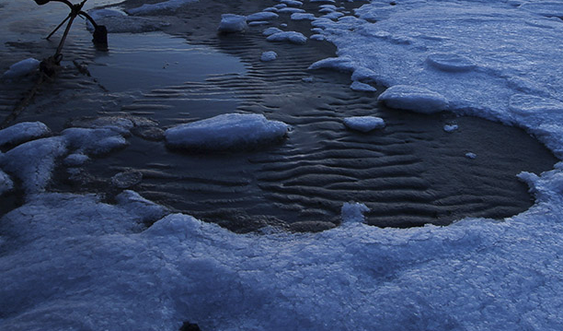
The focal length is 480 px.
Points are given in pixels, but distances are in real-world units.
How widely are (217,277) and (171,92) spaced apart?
2534 millimetres

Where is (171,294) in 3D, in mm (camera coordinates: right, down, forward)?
(-432, 515, 2064)

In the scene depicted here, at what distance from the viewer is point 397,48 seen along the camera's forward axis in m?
5.13

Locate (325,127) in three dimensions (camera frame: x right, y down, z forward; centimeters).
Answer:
(34, -29, 356)

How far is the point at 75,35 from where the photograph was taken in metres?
6.03

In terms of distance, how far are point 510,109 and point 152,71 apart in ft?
11.0

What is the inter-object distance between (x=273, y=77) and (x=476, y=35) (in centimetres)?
265

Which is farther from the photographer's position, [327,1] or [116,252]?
[327,1]

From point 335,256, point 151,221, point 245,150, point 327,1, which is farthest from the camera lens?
point 327,1

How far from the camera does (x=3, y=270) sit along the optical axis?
226 cm

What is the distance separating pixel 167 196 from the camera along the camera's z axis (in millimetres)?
2826

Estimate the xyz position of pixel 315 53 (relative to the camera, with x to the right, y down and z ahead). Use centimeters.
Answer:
(38, -124, 521)

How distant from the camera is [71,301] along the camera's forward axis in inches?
80.9

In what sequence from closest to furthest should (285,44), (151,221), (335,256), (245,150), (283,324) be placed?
(283,324) < (335,256) < (151,221) < (245,150) < (285,44)

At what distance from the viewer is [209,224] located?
8.34 feet

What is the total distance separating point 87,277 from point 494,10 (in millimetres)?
6571

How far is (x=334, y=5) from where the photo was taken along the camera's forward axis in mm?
7400

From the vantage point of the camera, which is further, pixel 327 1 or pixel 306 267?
pixel 327 1

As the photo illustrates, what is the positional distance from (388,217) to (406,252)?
371 millimetres

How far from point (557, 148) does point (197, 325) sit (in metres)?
2.56

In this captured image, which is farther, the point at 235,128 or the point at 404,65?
the point at 404,65

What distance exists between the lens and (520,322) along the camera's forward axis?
176 centimetres

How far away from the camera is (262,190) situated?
284 centimetres
